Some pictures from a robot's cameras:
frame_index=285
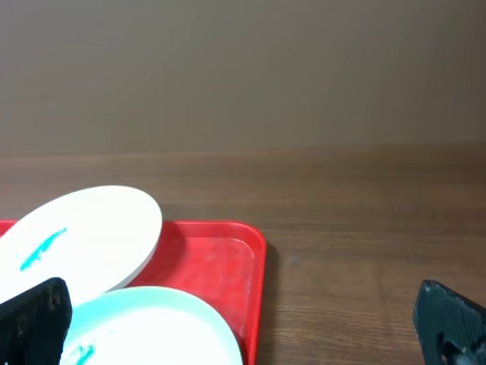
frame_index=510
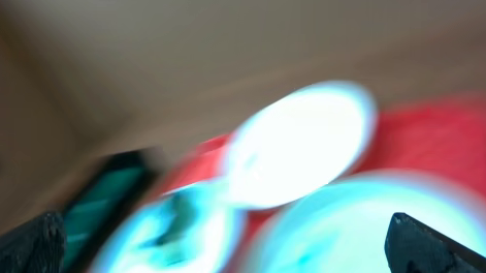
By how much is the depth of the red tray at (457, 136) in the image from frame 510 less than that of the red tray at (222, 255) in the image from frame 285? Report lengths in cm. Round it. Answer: 7 centimeters
